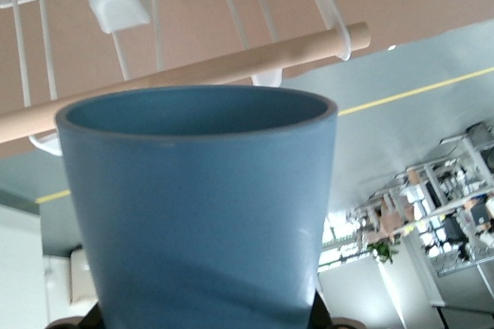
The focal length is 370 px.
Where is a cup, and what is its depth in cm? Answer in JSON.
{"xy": [198, 233], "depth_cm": 9.2}
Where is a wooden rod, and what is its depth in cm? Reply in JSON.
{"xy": [150, 79], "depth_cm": 18.1}
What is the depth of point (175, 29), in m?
0.39
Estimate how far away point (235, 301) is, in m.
0.10
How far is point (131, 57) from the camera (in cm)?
40.8
